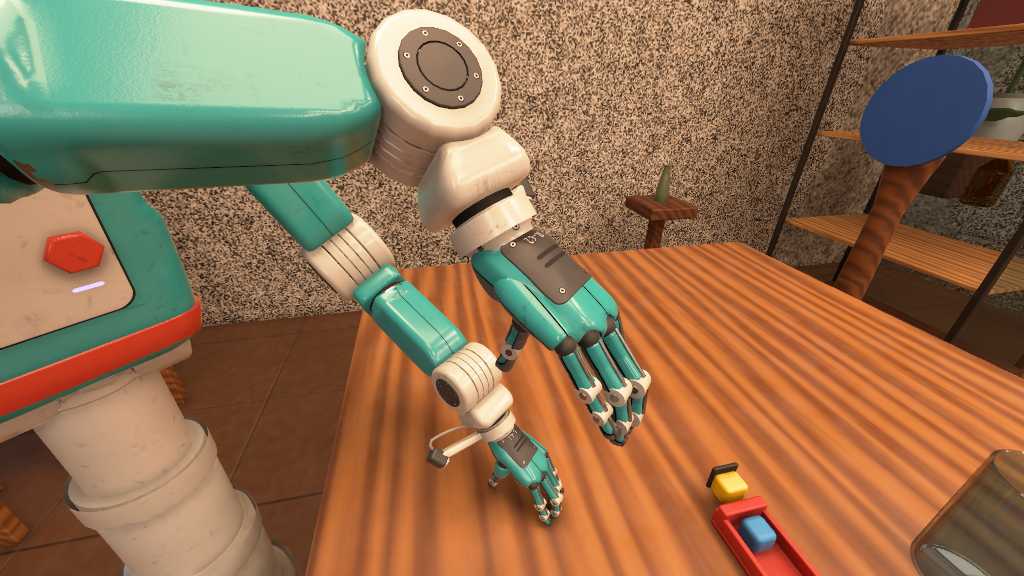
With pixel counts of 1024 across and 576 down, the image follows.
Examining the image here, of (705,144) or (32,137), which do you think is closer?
(32,137)

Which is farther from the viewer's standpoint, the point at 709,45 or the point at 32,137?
the point at 709,45

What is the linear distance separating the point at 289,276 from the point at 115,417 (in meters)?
1.942

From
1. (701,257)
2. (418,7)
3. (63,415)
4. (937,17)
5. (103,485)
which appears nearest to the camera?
(63,415)

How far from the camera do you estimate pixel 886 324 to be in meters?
0.813

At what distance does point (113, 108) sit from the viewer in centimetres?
11.2

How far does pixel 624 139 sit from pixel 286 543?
230.2cm

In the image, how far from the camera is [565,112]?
201.2cm

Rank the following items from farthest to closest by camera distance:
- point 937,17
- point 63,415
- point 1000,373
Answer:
point 937,17 > point 1000,373 > point 63,415

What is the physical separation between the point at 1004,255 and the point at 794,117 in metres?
1.399

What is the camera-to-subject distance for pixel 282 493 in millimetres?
1255

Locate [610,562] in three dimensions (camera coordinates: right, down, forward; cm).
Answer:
(10.3, 28.8, 39.9)

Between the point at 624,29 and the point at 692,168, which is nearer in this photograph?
the point at 624,29

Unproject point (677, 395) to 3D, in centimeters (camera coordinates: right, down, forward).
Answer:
(26.8, 17.4, 61.7)

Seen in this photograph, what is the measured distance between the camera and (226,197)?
1.837 meters

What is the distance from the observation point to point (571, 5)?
179.4cm

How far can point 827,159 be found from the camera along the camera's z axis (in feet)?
8.309

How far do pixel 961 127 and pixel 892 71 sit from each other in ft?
7.057

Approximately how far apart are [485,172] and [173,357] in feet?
1.326

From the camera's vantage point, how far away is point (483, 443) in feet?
1.734

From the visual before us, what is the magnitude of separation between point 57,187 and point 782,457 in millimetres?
698

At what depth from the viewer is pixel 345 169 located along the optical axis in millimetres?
176

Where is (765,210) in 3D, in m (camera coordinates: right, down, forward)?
(1.741, -0.532, 2.611)
